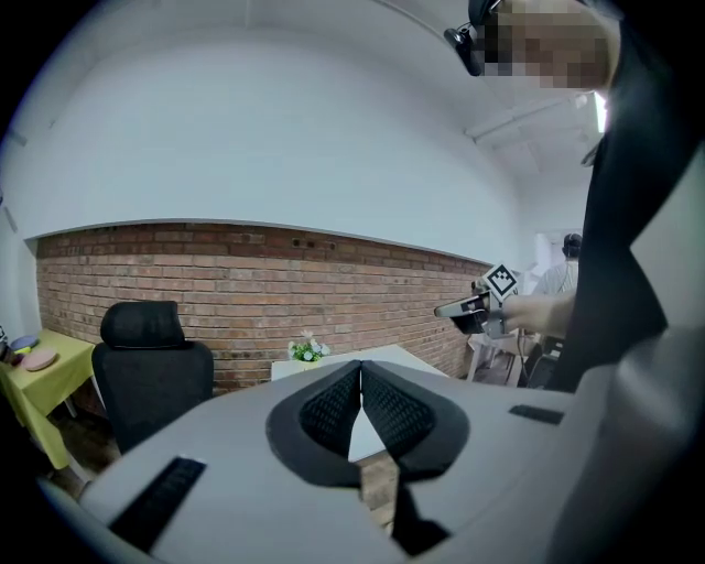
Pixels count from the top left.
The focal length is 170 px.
Which one's nearer, point (367, 315) or point (447, 336)? Point (367, 315).
Which one's nearer, point (296, 345) or point (329, 242)? Point (296, 345).
Which one's nearer, point (378, 253) or point (405, 422)? Point (405, 422).
From where this photo was taken, how far away is point (386, 163), in millimeters? 838 millimetres.
how far away is point (367, 315) from point (405, 422)
(in millimeters) 972 millimetres.
Point (296, 345) to point (329, 242), how far, in millimeters? 551 millimetres.
what is distance between point (378, 253) and point (386, 163)
(in millimeters) 547 millimetres.
